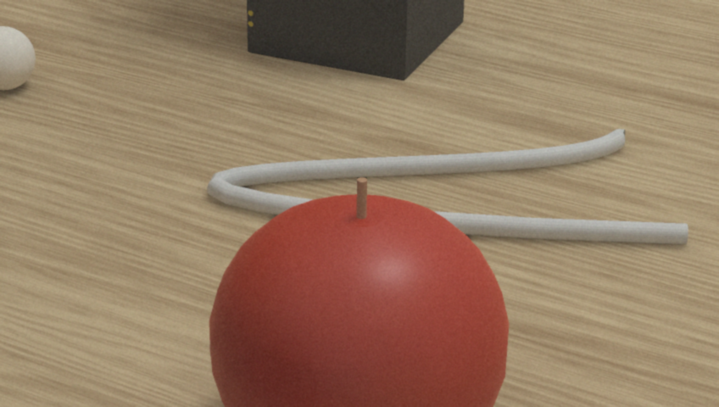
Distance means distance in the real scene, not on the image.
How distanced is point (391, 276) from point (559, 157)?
0.691 ft

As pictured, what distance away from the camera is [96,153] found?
0.586m

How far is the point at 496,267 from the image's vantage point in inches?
20.41

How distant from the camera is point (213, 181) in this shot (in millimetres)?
554

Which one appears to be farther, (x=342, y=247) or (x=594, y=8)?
(x=594, y=8)

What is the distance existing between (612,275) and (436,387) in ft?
0.488

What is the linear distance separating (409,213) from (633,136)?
225 mm

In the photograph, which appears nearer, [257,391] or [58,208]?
[257,391]

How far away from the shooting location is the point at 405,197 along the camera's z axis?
56.0 cm

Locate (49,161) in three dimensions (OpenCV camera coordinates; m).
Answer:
(-0.112, -0.015, 0.580)

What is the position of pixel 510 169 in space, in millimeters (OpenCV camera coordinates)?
(54, -12, 578)

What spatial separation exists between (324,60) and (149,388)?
23.7 centimetres

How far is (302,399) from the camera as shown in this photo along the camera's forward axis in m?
0.381

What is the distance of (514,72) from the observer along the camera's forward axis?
0.659 m

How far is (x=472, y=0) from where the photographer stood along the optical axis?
2.402 feet

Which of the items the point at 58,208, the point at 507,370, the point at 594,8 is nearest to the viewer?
the point at 507,370

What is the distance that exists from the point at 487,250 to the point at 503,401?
0.086 meters

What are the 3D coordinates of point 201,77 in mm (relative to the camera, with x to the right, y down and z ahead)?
(-64, -51, 649)

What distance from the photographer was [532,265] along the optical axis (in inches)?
20.47

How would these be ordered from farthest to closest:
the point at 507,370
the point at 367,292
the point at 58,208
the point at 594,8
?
1. the point at 594,8
2. the point at 58,208
3. the point at 507,370
4. the point at 367,292

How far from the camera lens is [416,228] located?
397 mm

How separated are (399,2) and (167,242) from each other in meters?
0.161
